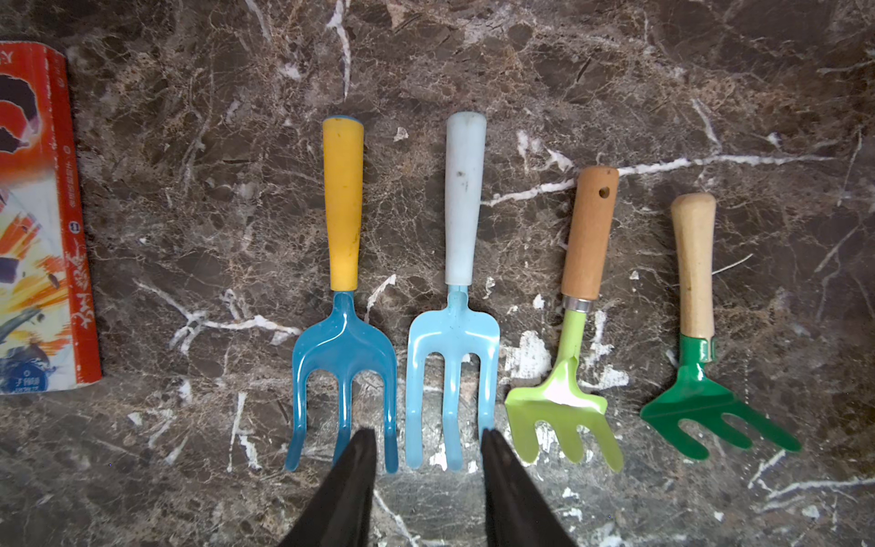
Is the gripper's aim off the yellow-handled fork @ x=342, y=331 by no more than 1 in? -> No.
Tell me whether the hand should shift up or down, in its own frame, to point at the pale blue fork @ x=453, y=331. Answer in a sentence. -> For pointing at the pale blue fork @ x=453, y=331, the required vertical shift in the end effector's frame is down.
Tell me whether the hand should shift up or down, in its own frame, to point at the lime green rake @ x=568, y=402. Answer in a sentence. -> In the gripper's frame, pointing straight at the lime green rake @ x=568, y=402 requires the gripper to move down.
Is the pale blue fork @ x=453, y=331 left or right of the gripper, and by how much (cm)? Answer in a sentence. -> Centering the tool tip on the pale blue fork @ x=453, y=331 calls for a sideways translation of 1.7 cm to the right.
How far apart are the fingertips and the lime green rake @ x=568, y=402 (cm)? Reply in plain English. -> Straight-line range from the fingertips to the lime green rake @ x=568, y=402: 16.3 cm.
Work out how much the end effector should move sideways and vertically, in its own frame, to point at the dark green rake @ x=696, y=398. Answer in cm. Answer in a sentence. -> To line the gripper up with the dark green rake @ x=696, y=398 in its own frame, it should move 19.1 cm to the right and 8.4 cm down.
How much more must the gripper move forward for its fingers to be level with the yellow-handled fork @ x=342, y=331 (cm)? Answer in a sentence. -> The axial distance from the jaws to the yellow-handled fork @ x=342, y=331 is 10.4 cm.
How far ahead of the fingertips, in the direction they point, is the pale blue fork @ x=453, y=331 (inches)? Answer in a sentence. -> Along where the gripper points, the separation between its tips and the pale blue fork @ x=453, y=331 is 4.2 in.
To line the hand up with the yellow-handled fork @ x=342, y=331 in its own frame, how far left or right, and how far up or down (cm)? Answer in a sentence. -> The alignment correction needed for the yellow-handled fork @ x=342, y=331 in gripper coordinates is 5.6 cm to the left and 3.7 cm down.
